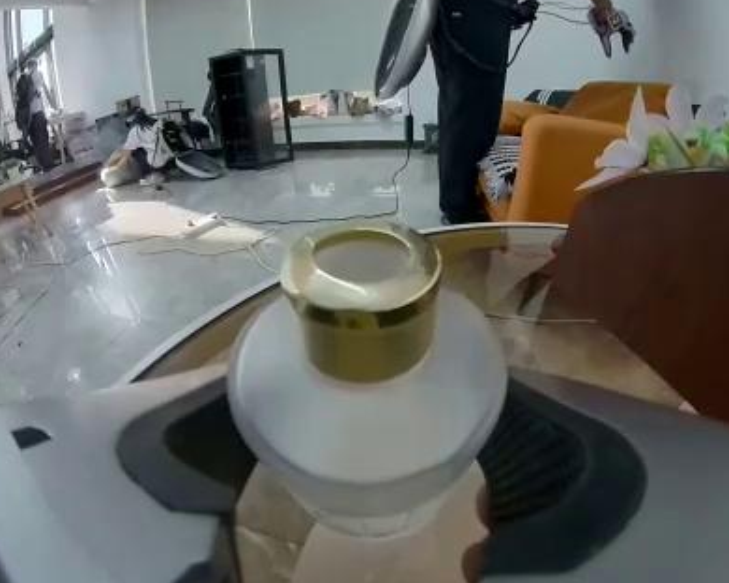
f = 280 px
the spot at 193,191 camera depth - 195.2 cm
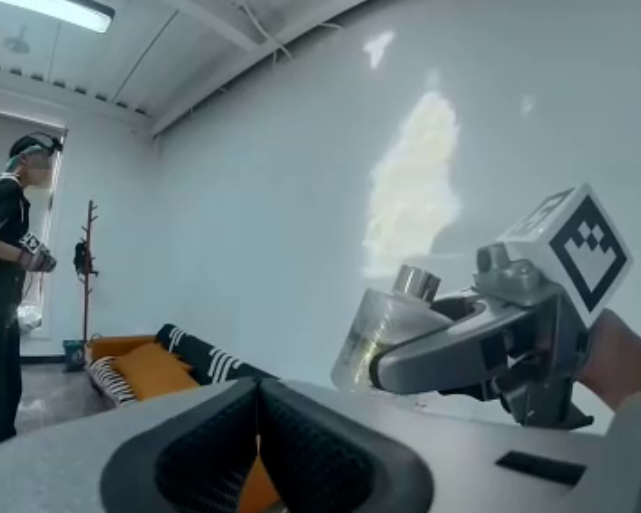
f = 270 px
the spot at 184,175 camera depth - 230.4 cm
